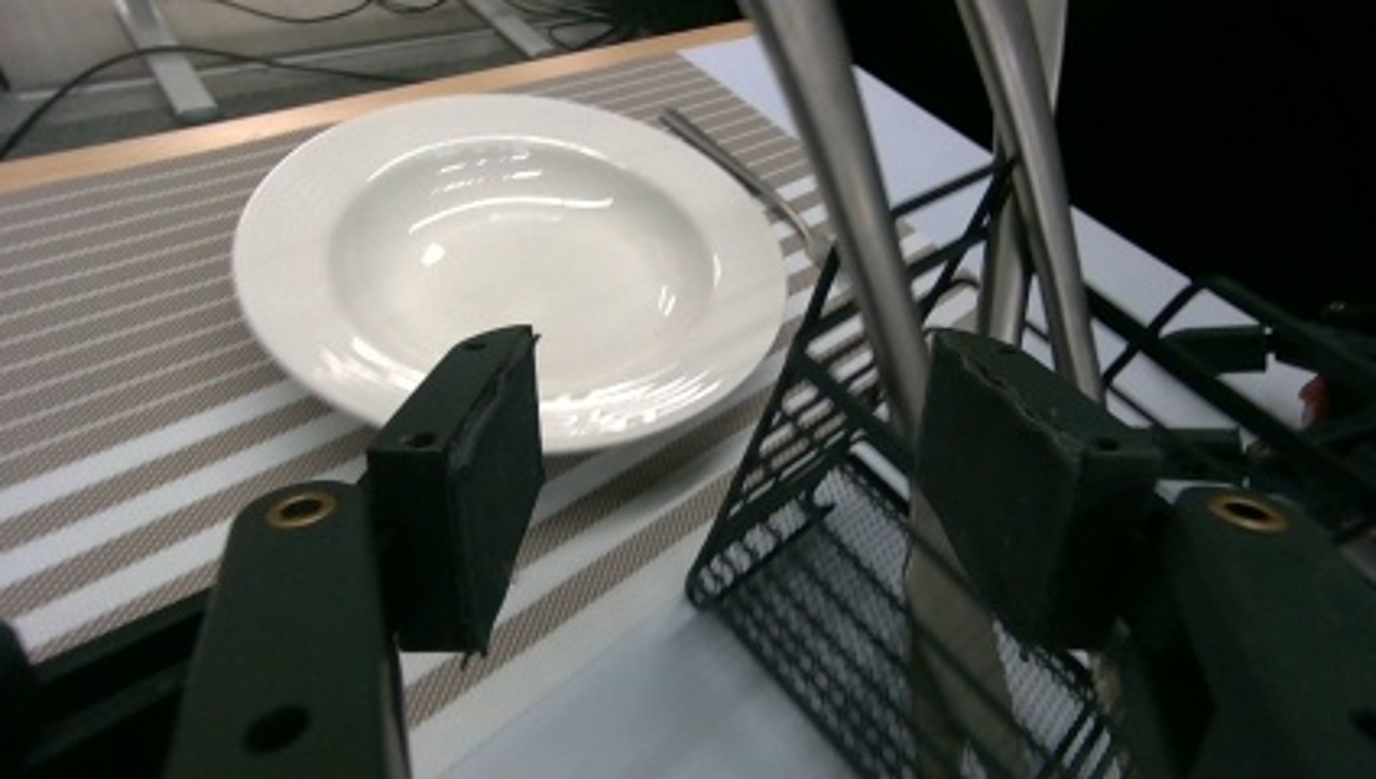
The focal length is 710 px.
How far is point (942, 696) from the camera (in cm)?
17.6
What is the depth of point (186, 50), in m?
1.403
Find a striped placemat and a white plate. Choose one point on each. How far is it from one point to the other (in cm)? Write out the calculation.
Striped placemat: at (160, 426), depth ≈ 23.7 cm
White plate: at (472, 215), depth ≈ 31.8 cm
Gap in the image plane ≈ 12.2 cm
Depth gap = 31.8 - 23.7 = 8.1 cm
Total distance = √(gap in the image plane² + depth gap²) = √(12.2² + 8.1²) = 14.6 cm
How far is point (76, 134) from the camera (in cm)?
122.0
